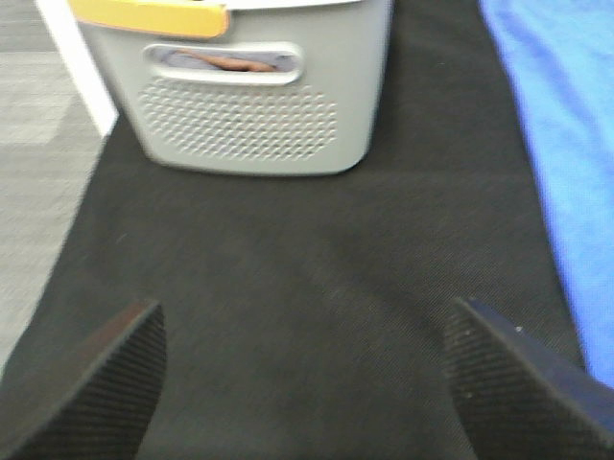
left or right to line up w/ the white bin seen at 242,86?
left
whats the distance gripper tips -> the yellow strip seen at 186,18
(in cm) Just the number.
27.3
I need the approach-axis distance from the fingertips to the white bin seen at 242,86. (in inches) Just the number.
11.3
